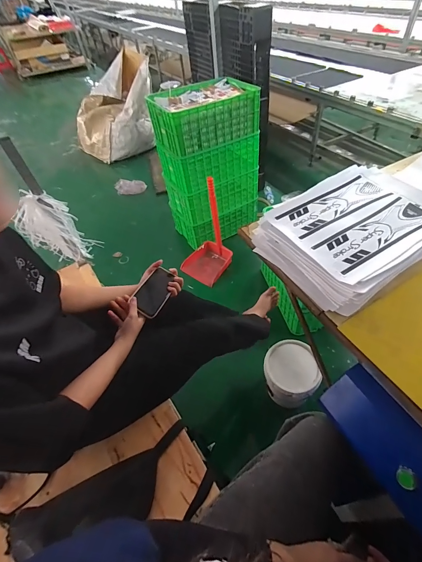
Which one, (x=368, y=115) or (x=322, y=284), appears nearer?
(x=322, y=284)

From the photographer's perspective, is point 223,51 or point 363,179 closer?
point 363,179

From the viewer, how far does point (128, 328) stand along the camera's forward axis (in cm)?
70.0

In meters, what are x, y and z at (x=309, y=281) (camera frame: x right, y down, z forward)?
(0.198, -0.001, 0.550)

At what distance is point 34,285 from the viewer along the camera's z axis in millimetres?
601

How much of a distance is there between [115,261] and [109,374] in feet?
5.38

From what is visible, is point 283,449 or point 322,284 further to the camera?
point 283,449

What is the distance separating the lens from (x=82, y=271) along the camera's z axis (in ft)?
3.53

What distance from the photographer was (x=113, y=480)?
580mm

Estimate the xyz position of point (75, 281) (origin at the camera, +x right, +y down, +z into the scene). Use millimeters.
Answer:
(-483, -3, 1045)

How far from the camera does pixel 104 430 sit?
0.65 metres

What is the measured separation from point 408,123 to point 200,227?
153.0 centimetres

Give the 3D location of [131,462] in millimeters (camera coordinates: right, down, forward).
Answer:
(-166, 383, 620)

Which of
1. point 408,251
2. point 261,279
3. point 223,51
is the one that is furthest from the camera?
point 223,51

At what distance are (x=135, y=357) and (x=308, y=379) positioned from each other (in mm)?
753

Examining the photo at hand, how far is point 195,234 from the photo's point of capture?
2.04 meters

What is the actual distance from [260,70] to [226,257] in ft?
4.59

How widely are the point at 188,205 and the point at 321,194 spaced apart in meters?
1.38

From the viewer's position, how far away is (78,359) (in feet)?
1.98

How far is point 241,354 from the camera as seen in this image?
210.2cm

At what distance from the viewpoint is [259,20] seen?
1717 millimetres

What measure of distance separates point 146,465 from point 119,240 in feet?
6.26

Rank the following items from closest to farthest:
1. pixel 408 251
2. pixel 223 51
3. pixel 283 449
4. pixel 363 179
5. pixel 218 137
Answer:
pixel 408 251 → pixel 283 449 → pixel 363 179 → pixel 218 137 → pixel 223 51
